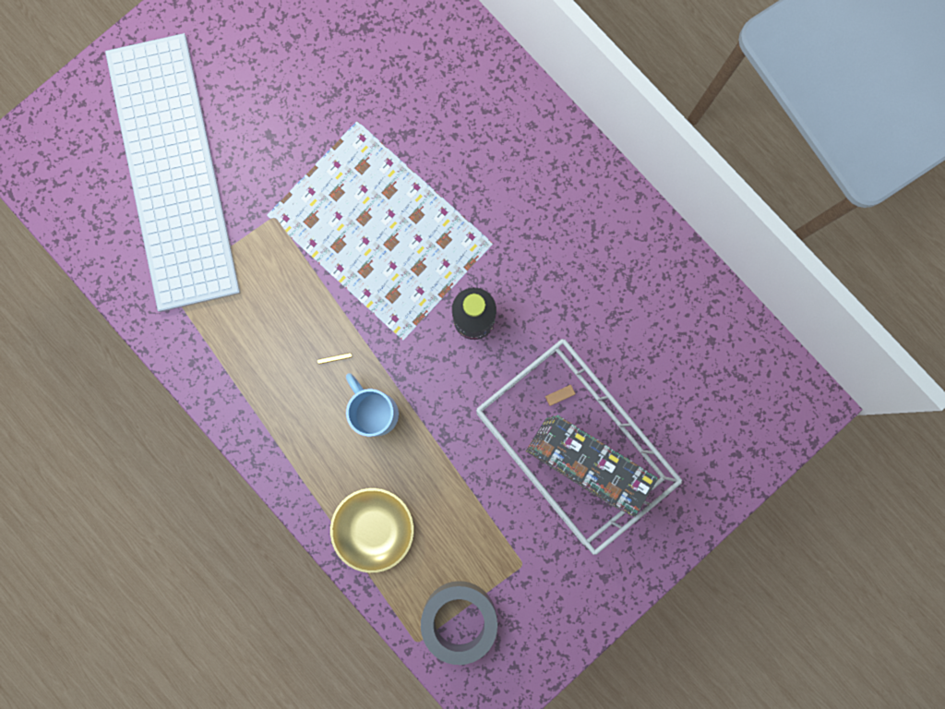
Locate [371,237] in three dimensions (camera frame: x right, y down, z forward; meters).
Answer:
(-0.161, -0.186, 1.402)

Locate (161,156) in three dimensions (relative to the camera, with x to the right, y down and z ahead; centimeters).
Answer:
(-49.2, -31.4, 139.7)

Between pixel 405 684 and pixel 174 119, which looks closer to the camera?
pixel 174 119

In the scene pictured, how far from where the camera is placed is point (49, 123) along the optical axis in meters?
1.42

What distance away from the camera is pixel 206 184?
1393mm

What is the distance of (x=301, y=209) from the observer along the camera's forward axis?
55.39 inches

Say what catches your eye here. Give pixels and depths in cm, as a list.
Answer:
- keyboard [173,173]: 139.4 cm
- box [592,464]: 116.3 cm

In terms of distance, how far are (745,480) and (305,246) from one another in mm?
782

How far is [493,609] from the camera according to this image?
1.30m

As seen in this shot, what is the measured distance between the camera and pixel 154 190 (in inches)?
54.80

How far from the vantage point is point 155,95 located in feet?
4.62

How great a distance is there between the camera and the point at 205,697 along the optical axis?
2.06 metres

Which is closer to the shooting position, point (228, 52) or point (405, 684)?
point (228, 52)

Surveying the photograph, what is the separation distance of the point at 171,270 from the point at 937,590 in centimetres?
184.8

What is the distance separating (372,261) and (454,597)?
533 millimetres

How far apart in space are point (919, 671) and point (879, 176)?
46.12 inches

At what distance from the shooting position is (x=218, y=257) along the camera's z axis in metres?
1.38
